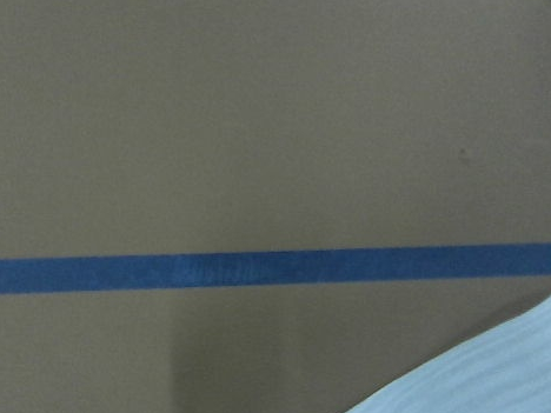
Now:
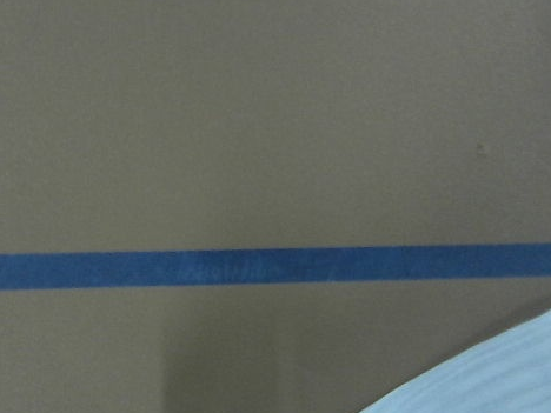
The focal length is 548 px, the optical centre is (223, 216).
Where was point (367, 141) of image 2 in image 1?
[355, 147]
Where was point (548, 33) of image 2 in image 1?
[526, 42]
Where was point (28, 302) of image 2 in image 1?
[28, 306]
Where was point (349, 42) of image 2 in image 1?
[335, 53]
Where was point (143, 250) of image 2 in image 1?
[139, 253]
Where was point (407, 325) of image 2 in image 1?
[396, 324]
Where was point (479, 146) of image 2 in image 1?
[462, 151]
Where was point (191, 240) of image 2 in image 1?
[185, 244]
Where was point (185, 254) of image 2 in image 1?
[180, 258]
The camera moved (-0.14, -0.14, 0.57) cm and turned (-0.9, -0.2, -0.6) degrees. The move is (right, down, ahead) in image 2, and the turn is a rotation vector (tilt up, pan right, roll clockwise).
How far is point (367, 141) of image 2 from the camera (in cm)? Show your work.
Same point in image 1: (355, 147)
Lens distortion: small
Corrected for the turn = (355, 147) rotated by (0.9, 0.2, 0.6) degrees = (358, 140)
Parallax in x = 358 - 367 = -9 px, too small to triangulate
Estimated depth ≈ 16.3 cm
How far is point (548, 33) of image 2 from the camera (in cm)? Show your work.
Same point in image 1: (526, 42)
Lens distortion: small
Corrected for the turn = (526, 42) rotated by (0.9, 0.2, 0.6) degrees = (532, 35)
Parallax in x = 532 - 548 = -16 px
Pixels from centre = 532 - 223 = 309 px
Depth = (focal length × move right - pixels from centre × move ahead) / parallax = (548 × (-0.14) - 309 × 0.57) / (-16) = (-76.72 - 176.13) / (-16) = -252.85 / (-16) = 15.8 cm
